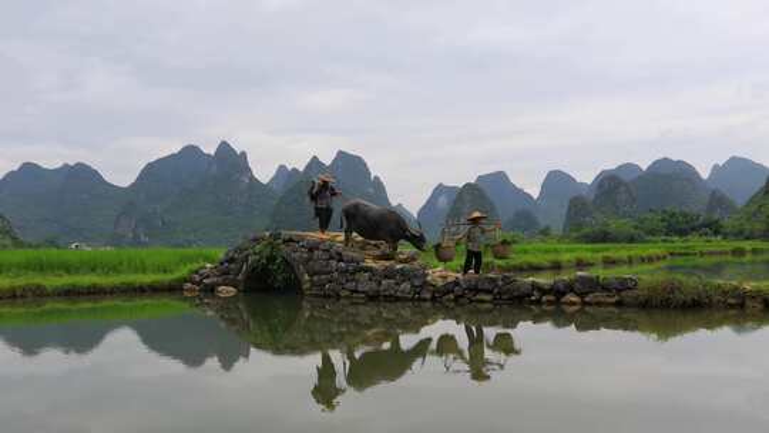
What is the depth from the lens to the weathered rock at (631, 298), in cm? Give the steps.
Edge pixels: (620, 296), (642, 296)
Real size parallel to the image plane ≈ 30.8 cm
Apparent size = 642 - 620 = 22 px
Focal length ≈ 600 px
Depth = focal length * real size / apparent size = 600 * 30.8 / 22 = 840.0 cm
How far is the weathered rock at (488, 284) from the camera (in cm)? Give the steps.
Edge pixels: (477, 283), (500, 283)
Real size parallel to the image plane ≈ 36.2 cm
Apparent size = 500 - 477 = 23 px
Depth = focal length * real size / apparent size = 600 * 36.2 / 23 = 944.3 cm
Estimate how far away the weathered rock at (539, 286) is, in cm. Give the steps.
Edge pixels: (528, 279), (551, 292)
Real size parallel to the image plane ≈ 39.4 cm
Apparent size = sqrt((551 - 528)^2 + (292 - 279)^2) = 26 px
Depth = focal length * real size / apparent size = 600 * 39.4 / 26 = 909.2 cm
